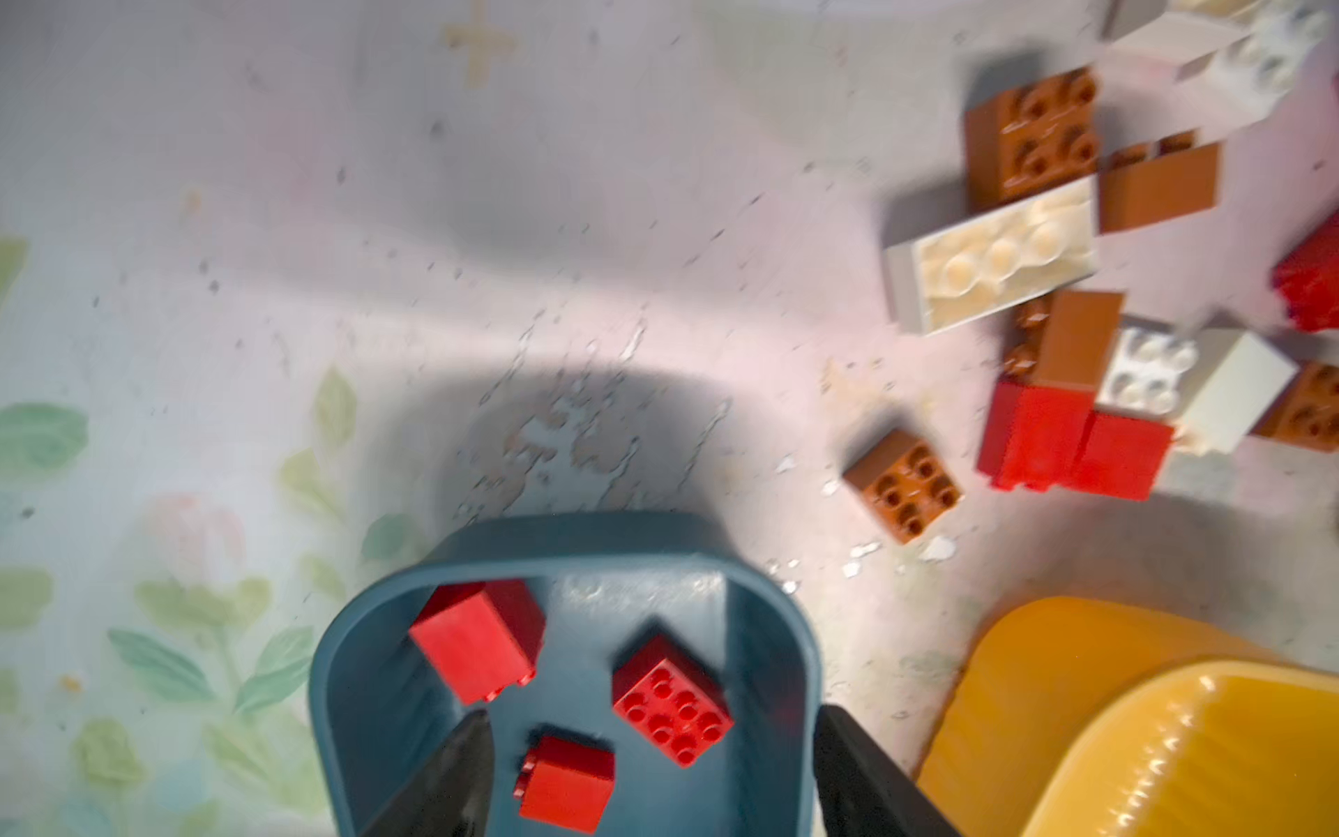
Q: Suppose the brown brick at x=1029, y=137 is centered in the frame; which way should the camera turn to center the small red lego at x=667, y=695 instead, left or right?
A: left
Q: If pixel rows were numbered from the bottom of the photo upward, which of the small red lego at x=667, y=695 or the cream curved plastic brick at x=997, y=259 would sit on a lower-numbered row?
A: the small red lego
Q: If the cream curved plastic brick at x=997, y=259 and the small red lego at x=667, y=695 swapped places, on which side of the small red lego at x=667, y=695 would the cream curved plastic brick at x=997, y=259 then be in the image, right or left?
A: left
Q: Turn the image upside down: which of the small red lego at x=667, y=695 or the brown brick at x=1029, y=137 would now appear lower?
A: the brown brick
